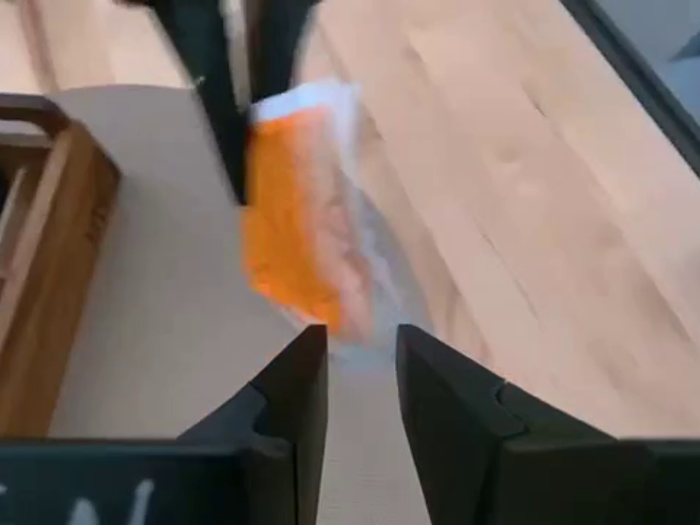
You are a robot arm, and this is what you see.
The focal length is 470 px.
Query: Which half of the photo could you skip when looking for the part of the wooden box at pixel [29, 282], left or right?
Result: Right
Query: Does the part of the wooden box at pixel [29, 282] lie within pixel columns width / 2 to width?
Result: No
